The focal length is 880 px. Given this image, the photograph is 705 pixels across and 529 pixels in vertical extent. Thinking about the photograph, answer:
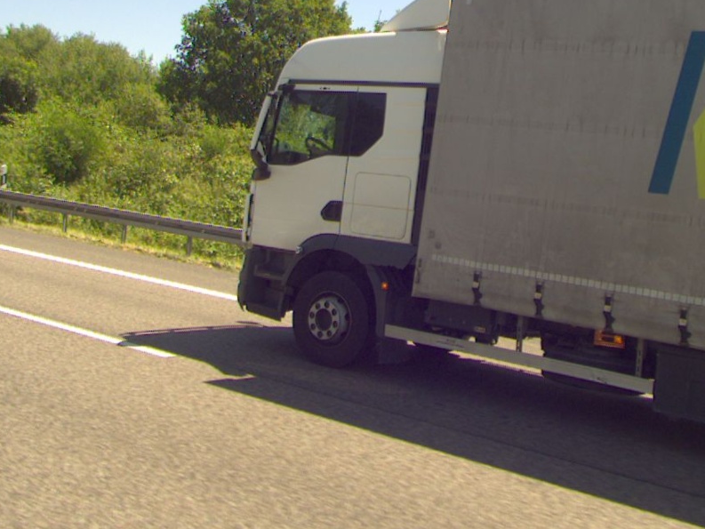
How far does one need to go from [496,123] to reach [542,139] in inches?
22.9

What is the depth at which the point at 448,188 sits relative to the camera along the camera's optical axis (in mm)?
7559

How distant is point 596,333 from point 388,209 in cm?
217

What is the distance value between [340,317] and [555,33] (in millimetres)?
3203

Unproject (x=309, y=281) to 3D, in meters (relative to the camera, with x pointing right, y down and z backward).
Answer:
(-0.39, 0.15, -8.33)

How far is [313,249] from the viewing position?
333 inches

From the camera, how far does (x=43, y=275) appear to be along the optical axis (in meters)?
12.8

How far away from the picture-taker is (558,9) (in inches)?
269

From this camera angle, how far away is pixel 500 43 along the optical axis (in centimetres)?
744

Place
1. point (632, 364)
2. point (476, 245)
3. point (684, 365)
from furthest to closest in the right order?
point (632, 364) > point (476, 245) > point (684, 365)

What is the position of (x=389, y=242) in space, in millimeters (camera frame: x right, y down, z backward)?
(348, -195, -7914)

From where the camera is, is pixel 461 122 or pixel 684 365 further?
pixel 461 122

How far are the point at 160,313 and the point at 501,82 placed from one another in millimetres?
5017

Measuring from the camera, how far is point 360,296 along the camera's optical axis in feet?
26.6

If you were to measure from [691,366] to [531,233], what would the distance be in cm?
157

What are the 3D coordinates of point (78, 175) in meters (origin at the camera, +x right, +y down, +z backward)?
(-8.04, -2.55, -26.43)

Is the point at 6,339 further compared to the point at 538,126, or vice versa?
the point at 6,339

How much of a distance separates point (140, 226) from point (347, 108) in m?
11.3

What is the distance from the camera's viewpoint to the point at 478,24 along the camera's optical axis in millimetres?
7667

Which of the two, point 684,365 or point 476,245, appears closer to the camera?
point 684,365

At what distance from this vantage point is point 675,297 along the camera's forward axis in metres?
6.27

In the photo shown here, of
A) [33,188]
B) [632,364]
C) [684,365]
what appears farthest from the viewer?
[33,188]

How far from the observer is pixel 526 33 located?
276 inches
